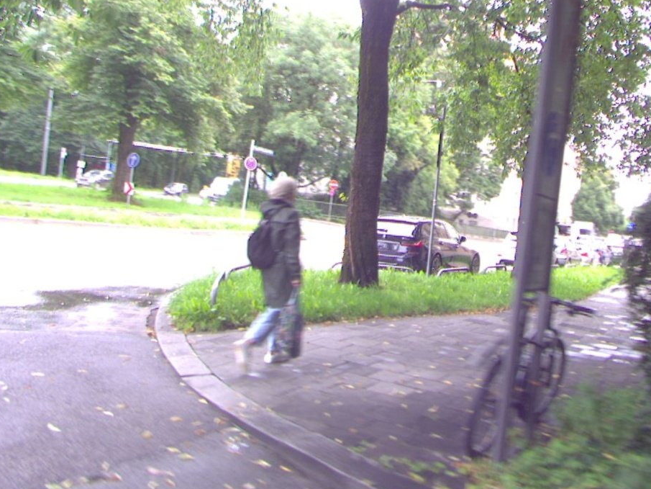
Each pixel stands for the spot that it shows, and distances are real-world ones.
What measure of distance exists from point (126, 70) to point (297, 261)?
29.3 metres

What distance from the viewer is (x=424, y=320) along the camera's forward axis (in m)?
9.58

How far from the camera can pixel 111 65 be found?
31.4m

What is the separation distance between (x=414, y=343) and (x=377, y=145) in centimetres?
363

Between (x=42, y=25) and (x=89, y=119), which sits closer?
(x=42, y=25)

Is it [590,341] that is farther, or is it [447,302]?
[447,302]

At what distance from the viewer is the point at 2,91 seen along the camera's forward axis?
109 feet

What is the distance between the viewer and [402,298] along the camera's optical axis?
1035 cm

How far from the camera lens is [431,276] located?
1369 cm

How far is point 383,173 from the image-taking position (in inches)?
427

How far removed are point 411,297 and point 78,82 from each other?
106ft

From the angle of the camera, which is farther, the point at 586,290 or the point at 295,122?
the point at 295,122

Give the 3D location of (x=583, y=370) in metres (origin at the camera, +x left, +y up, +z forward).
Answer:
(-2.75, -1.30, 7.35)

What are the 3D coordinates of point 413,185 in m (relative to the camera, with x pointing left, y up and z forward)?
(-7.59, 4.87, 60.49)

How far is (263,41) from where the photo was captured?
45.9 feet

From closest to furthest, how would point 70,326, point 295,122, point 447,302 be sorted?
1. point 447,302
2. point 70,326
3. point 295,122

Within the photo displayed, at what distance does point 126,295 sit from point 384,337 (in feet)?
12.2

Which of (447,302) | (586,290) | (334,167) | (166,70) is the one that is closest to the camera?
(447,302)

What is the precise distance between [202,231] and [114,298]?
42.1 feet

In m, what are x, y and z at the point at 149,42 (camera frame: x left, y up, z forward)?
(7.09, 7.93, 29.77)

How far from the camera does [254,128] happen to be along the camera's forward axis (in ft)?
204

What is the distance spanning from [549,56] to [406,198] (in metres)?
56.1

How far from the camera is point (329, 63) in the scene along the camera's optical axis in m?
45.8
